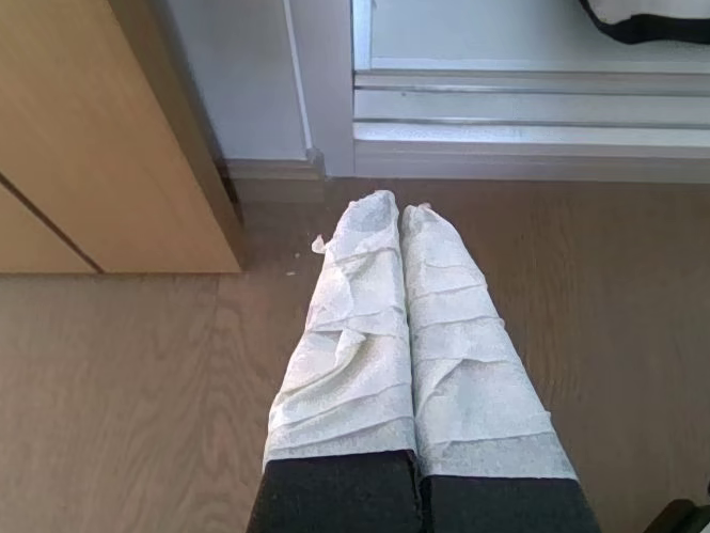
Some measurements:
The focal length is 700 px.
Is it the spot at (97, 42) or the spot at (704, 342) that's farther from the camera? I'd go with the spot at (704, 342).
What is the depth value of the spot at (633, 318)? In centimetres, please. It's about 77.1 cm away.
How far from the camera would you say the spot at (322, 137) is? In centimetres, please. Approximately 73.7 cm.
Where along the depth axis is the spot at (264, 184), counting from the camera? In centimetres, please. That's 78.4 cm.
